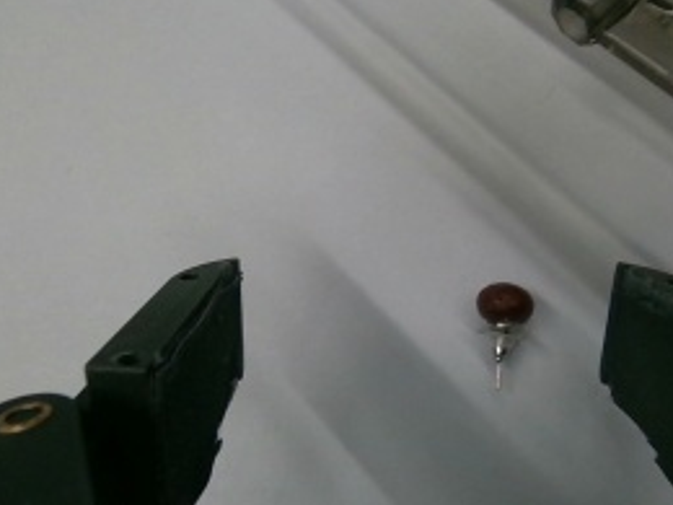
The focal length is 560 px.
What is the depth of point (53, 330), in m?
0.14
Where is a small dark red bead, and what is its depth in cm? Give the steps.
Pixel: (506, 306)
Edges: (477, 303), (531, 303)
Span in pixels = 531 − 477 = 54 px
Actual span ≈ 1.1 cm
Distance from the camera = focal length × actual span ÷ span in pixels = 560 × 1.1 ÷ 54 = 11.4 cm
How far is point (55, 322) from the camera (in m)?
0.14
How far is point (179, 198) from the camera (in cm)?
14.2
